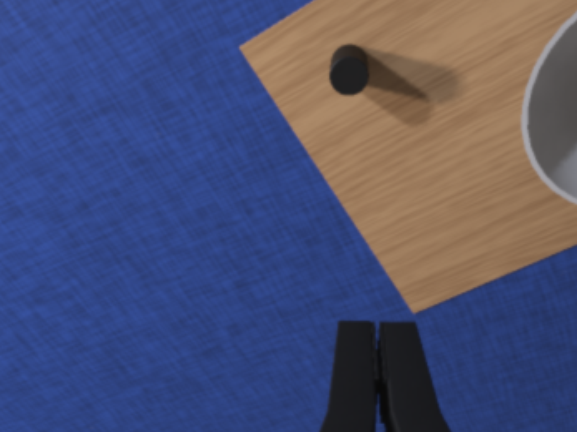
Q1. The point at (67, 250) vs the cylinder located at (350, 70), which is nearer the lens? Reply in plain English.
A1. The cylinder located at (350, 70) is closest.

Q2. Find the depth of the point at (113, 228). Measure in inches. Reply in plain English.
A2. 15.8 in, roughly.

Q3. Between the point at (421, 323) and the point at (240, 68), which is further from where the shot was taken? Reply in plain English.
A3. Probably the point at (421, 323).

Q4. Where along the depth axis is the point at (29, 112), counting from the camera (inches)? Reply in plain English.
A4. The point at (29, 112) sits about 14.4 in away.

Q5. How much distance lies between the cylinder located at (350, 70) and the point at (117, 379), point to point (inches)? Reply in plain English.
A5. My estimate is 12.0 in.

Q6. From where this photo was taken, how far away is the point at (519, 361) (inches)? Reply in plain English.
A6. It's about 16.8 in away.

